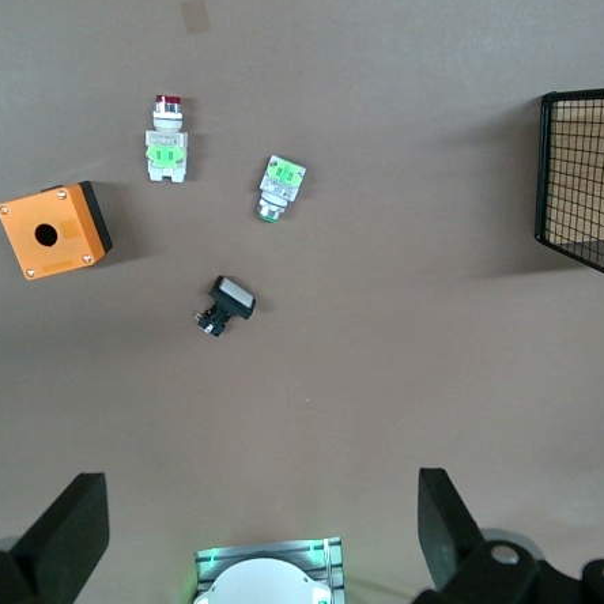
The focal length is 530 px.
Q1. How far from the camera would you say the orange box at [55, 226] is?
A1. 50.0 cm from the camera.

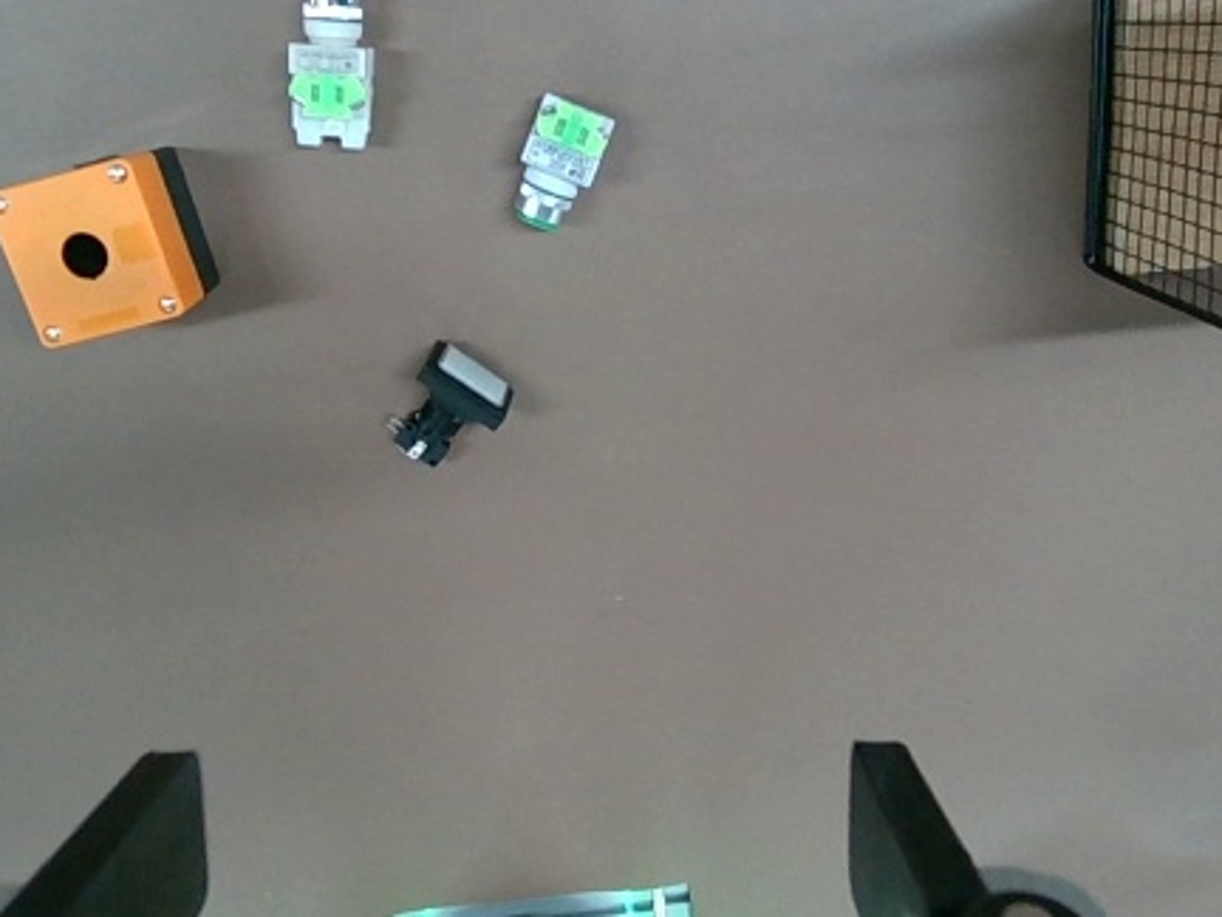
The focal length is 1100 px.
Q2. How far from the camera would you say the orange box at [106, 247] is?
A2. 51.3 cm from the camera.

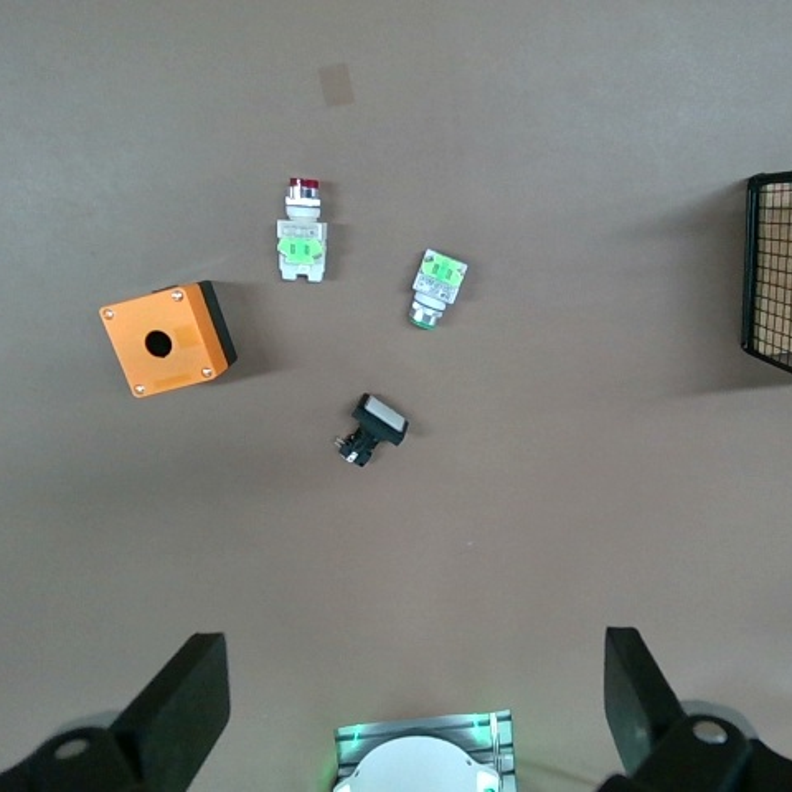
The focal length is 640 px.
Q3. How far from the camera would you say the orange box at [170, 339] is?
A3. 51.3 cm from the camera.

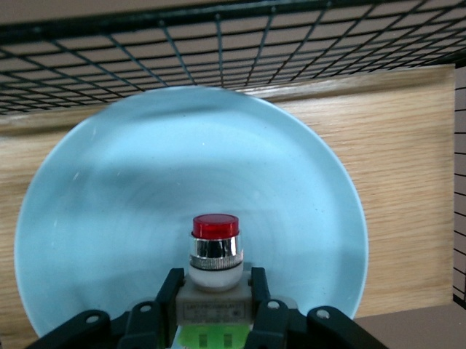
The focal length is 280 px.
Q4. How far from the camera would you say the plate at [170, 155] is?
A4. 15.0 cm from the camera.

